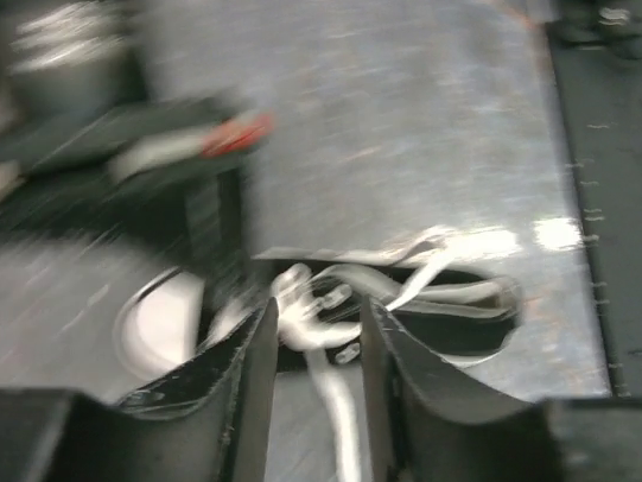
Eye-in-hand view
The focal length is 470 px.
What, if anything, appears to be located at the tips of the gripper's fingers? A pale, strand-like item appears at the fingertips, although it is unclear whether it is being gripped.
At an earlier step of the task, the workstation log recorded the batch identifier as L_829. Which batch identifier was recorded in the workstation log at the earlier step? L_829
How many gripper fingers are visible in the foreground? Two gripper fingers are visible in the foreground.
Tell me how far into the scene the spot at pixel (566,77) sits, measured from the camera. 34.6 cm
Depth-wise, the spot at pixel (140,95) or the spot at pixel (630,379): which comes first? The spot at pixel (140,95)
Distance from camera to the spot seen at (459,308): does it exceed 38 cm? No
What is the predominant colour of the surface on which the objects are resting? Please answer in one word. Grey
